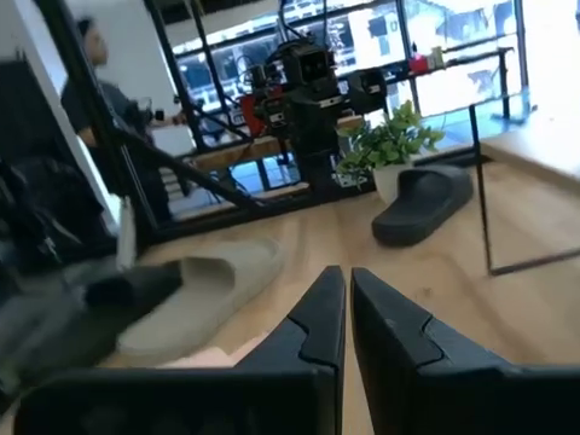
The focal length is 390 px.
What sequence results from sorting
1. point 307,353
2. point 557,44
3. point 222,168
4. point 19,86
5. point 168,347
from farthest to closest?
point 557,44, point 19,86, point 222,168, point 168,347, point 307,353

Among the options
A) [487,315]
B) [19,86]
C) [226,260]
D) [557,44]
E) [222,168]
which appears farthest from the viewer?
[557,44]

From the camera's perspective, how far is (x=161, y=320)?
0.449m

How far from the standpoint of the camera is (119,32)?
10.979 feet

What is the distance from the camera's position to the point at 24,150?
109.32 inches

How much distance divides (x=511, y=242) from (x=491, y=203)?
0.424ft

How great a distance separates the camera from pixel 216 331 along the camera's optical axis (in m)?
0.447

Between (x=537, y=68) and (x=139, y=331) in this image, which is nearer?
(x=139, y=331)

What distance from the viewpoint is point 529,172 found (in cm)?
27.5

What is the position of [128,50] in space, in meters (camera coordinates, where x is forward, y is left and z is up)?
(3.381, 1.341, 1.400)

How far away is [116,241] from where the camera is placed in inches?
32.61

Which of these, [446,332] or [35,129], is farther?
[35,129]

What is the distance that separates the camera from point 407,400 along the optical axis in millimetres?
62

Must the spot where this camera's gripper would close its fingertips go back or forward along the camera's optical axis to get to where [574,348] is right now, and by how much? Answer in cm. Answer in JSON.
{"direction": "forward", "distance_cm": 17.5}

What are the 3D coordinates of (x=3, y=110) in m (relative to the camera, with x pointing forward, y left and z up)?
(2.725, 1.887, 0.706)

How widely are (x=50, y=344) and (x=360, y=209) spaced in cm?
48.2

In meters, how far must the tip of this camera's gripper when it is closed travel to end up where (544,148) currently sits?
0.262

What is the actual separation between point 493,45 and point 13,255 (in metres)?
3.829

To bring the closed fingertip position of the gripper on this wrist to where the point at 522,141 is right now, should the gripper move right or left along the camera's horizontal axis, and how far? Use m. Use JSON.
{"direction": "right", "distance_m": 0.177}

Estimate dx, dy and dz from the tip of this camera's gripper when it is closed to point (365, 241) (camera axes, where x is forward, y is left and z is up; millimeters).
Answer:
(451, -90, -15)

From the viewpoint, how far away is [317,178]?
2.477 feet

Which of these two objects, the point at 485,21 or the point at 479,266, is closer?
the point at 479,266

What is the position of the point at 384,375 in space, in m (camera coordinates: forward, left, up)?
(0.074, -0.018, -0.030)

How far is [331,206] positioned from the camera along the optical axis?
0.742 metres

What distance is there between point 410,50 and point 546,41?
1.153 metres

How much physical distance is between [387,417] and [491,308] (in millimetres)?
329

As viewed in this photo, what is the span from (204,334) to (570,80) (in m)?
4.008
